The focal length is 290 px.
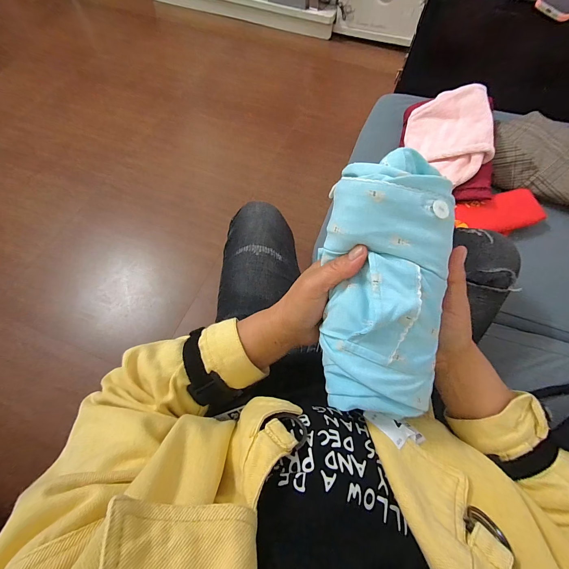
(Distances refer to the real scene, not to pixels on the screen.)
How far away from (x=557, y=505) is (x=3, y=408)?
137.1 cm

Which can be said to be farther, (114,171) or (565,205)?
(114,171)

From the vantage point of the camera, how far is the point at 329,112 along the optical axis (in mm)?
1519

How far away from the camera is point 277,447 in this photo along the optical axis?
210mm

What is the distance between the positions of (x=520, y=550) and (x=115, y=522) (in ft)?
0.846

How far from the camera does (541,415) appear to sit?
0.284m

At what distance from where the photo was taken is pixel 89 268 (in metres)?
1.133

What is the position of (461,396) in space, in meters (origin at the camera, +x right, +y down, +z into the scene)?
(0.182, 0.115, 0.295)

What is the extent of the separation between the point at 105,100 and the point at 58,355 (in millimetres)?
1456

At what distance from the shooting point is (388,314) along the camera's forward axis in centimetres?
22.0

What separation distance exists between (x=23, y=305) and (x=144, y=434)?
3.868ft

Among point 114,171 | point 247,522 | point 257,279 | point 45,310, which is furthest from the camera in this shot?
point 114,171

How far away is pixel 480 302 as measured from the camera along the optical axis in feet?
1.482

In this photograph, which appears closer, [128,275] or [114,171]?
[128,275]

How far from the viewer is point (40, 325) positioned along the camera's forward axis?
1.022 metres

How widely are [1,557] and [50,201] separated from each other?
146.6 cm

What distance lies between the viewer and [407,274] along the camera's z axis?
0.233m

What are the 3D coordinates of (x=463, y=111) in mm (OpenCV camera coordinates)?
(408, -394, 654)

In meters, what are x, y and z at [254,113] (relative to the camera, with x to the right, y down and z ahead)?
(-0.164, -0.938, 1.571)

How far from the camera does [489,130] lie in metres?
0.621

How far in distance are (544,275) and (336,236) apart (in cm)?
61.3

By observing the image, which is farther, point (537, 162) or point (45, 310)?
point (45, 310)

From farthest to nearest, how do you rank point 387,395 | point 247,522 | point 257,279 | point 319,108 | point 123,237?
point 319,108 > point 123,237 > point 257,279 > point 387,395 > point 247,522
